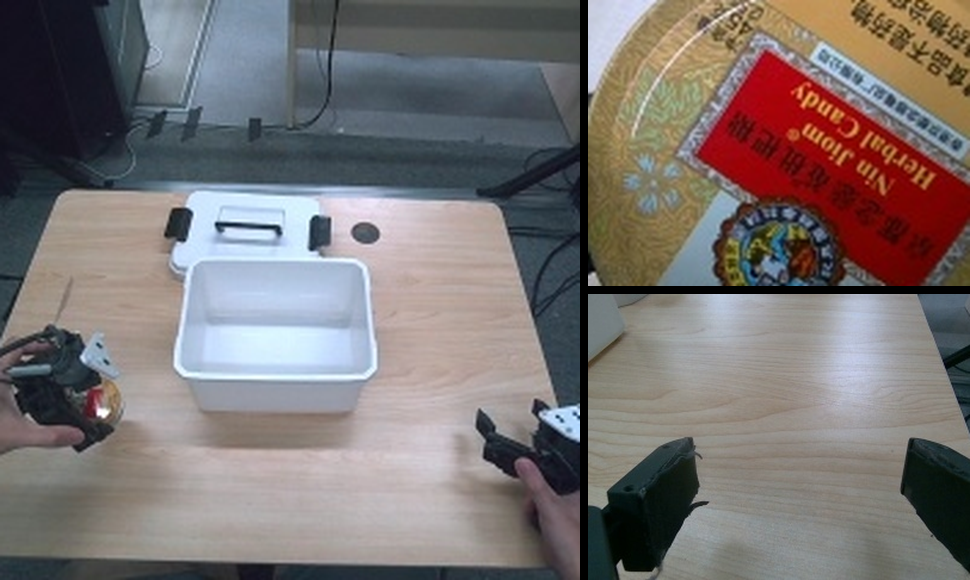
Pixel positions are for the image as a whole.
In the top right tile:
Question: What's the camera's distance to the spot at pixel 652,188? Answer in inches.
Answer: 3.1

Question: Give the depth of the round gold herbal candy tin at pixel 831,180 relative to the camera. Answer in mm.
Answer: 76

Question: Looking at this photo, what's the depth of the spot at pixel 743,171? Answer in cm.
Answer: 7.7

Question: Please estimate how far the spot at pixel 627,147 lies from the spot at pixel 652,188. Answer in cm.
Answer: 0.6

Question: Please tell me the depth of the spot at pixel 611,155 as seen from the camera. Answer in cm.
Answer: 7.8

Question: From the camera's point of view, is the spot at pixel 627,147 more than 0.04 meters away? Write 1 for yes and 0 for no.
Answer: 1

